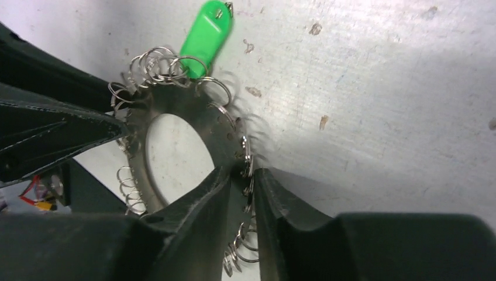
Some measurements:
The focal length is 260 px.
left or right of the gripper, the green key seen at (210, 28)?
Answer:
left
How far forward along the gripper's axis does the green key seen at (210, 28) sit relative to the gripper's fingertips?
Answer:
5.8 cm
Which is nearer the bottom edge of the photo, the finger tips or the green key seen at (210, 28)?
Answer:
the finger tips
